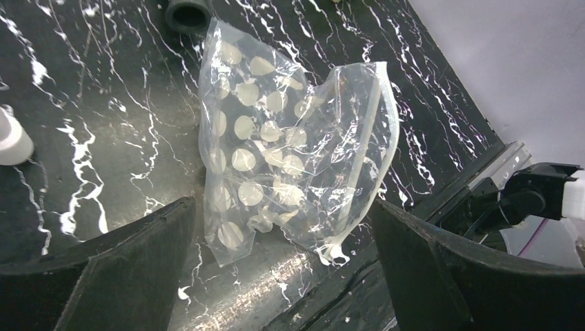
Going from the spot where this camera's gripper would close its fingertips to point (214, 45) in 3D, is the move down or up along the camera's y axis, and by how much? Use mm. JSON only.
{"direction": "up", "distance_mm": 122}

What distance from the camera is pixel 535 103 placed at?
0.627 meters

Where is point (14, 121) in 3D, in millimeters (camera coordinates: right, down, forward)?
(-217, -37, 234)

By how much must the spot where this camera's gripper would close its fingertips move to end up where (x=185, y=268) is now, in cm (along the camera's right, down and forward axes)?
(-10.1, 8.4, 15.3)

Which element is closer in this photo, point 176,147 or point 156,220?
point 156,220

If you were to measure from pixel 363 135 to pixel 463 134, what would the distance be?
0.389 metres

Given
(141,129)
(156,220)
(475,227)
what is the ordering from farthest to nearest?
(475,227)
(141,129)
(156,220)

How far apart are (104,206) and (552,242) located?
0.794 metres

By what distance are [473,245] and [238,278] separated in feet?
0.904

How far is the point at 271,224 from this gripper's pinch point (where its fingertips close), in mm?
205

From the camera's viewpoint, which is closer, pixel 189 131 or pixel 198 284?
pixel 198 284

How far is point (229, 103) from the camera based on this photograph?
26.3cm

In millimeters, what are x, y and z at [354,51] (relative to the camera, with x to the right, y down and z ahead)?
(122, -211, 536)

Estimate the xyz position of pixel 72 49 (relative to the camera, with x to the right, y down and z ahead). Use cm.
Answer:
(-23.8, -13.2, 32.6)

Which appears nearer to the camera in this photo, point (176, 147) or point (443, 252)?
point (443, 252)

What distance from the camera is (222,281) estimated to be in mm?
313

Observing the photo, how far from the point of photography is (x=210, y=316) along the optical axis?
29.7 centimetres

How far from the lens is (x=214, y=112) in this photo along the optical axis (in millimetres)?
257

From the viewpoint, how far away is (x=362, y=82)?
342 mm

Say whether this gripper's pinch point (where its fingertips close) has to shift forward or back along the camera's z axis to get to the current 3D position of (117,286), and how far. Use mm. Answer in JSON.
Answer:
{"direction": "back", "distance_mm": 68}

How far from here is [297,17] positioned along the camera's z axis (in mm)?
501

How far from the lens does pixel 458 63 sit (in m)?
0.673

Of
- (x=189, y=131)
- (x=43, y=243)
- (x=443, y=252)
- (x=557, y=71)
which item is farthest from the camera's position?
(x=557, y=71)

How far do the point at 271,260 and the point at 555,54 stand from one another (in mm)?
673

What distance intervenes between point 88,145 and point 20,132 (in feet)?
0.207

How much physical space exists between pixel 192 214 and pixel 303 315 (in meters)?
0.251

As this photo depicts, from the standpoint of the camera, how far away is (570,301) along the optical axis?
48 mm
